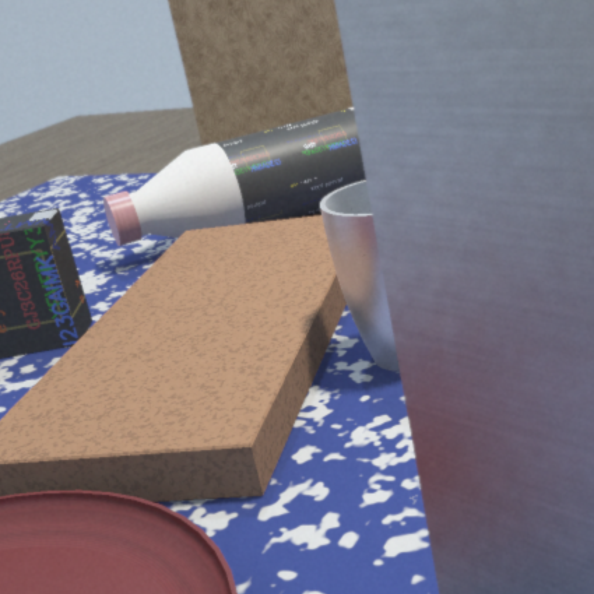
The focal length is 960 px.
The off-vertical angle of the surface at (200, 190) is 20°.
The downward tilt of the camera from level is 21°.
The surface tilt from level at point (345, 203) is 89°.
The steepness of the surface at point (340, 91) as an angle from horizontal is 90°.
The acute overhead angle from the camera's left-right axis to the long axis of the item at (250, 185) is 22°.
